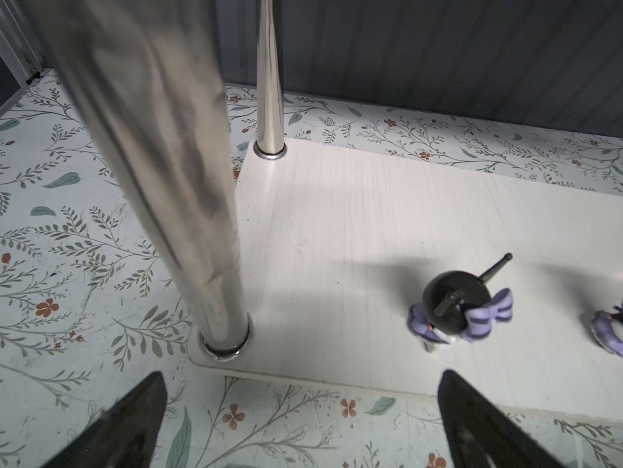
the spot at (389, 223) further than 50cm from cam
No
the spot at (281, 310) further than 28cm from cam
No
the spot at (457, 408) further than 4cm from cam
Yes
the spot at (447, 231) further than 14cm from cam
Yes
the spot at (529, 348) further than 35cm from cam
No
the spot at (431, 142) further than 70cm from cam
No
